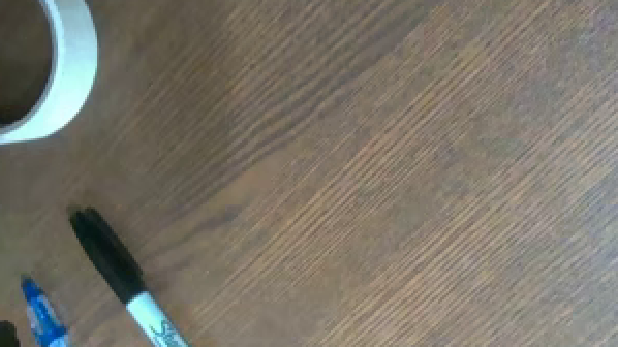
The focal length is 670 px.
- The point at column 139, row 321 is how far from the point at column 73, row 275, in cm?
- 4.5 centimetres
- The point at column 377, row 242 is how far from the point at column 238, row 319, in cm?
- 7.7 centimetres
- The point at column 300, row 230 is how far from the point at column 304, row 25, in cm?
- 9.3 centimetres
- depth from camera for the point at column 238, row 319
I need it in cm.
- 32.6 centimetres
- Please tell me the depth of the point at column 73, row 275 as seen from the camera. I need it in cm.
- 34.8 centimetres
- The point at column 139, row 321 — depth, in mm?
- 331 millimetres
